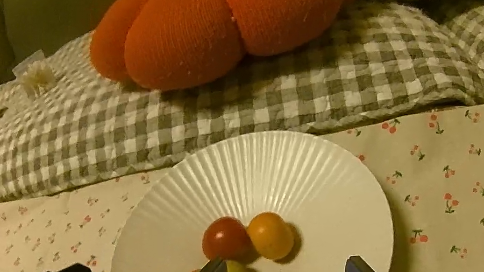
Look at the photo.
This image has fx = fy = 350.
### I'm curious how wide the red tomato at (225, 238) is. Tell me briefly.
The red tomato at (225, 238): about 35 millimetres.

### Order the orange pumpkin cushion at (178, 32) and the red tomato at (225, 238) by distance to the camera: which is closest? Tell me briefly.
That's the red tomato.

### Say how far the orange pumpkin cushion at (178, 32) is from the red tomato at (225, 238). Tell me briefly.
Close to 196 millimetres.

